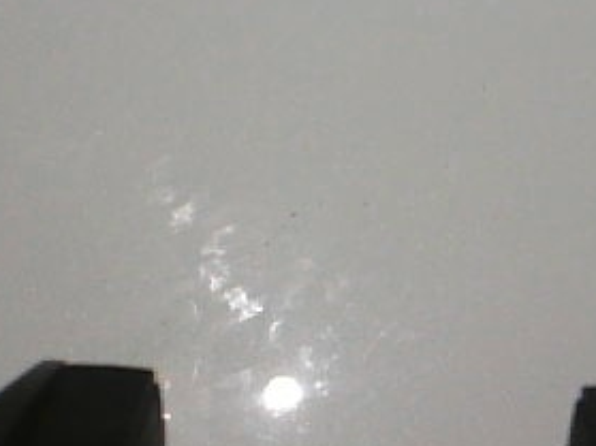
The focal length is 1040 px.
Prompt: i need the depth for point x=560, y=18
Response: 50.6 centimetres

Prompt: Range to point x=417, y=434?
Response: 36.8 centimetres

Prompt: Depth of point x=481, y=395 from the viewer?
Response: 37.6 centimetres

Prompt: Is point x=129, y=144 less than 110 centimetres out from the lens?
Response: yes

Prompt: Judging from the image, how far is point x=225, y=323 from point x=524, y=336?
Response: 11.3 centimetres

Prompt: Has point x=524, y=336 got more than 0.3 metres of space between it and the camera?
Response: yes

